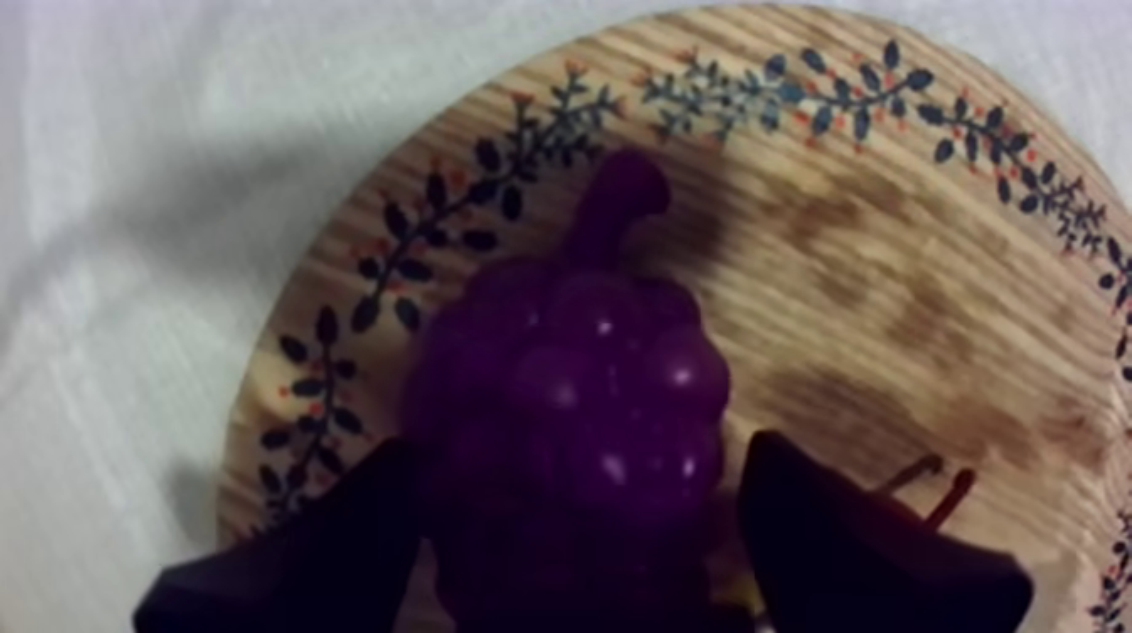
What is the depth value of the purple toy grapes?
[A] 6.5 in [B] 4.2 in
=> B
